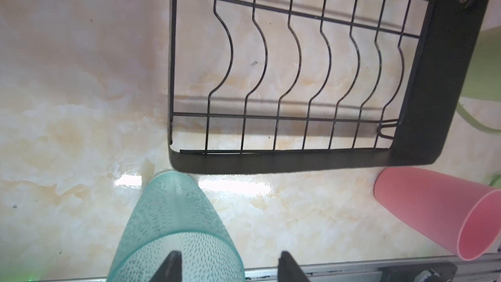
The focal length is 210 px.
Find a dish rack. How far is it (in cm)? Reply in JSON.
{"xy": [282, 122], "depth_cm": 23.4}
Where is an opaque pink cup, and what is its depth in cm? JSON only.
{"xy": [455, 210], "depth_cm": 21.5}
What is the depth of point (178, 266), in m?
0.087
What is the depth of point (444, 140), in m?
0.224
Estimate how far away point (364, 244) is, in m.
0.332
